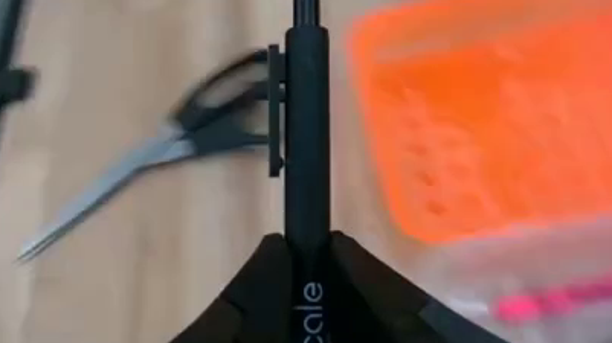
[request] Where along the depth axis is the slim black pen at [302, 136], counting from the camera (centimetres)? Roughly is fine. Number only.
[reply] 10
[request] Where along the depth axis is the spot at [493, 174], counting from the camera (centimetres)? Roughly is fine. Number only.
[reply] 25
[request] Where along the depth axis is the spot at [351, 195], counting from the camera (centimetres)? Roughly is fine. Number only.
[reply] 26
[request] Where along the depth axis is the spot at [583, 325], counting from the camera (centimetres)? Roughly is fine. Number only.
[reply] 22
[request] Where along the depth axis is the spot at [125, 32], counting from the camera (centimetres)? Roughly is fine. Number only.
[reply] 33
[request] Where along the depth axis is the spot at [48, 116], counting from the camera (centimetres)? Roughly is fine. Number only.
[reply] 31
